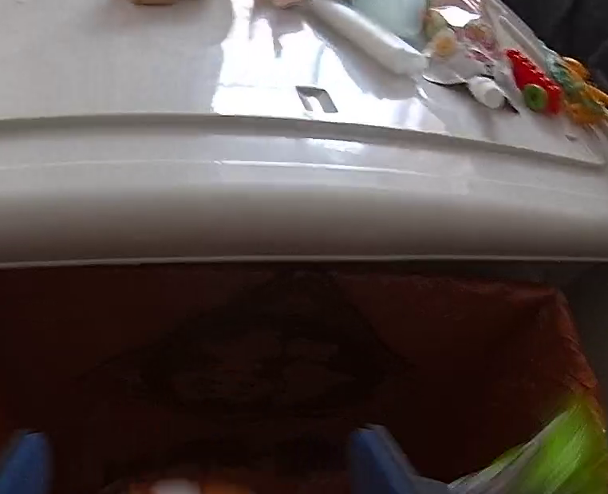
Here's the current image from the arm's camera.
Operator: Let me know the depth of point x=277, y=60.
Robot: about 27.9 centimetres
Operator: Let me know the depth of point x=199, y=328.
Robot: about 26.0 centimetres
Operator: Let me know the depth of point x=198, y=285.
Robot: about 23.4 centimetres
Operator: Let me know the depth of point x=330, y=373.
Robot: about 31.3 centimetres
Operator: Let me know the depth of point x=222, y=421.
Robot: about 34.9 centimetres
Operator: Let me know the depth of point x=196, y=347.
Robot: about 27.2 centimetres
